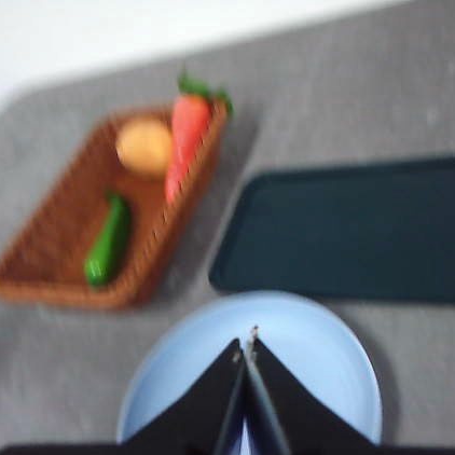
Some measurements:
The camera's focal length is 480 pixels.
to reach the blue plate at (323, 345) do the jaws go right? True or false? True.
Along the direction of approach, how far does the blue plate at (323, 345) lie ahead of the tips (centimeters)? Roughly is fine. About 23 cm.
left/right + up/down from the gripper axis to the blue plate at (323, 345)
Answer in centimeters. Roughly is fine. 6 cm to the right / 13 cm down.
